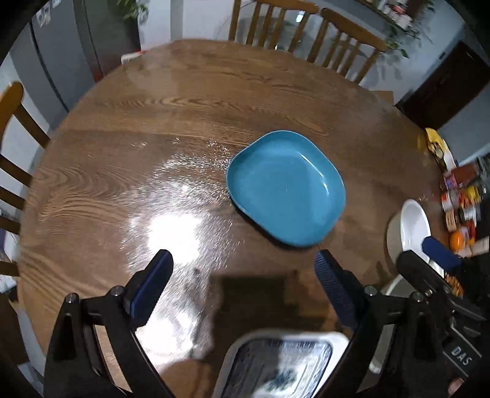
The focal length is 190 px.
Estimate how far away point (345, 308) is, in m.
0.07
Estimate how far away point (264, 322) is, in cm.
16.9
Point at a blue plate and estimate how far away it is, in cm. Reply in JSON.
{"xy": [286, 188], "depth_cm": 22.4}
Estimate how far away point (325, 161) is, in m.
0.22
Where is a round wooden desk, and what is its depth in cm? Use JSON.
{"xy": [184, 100], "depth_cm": 24.5}
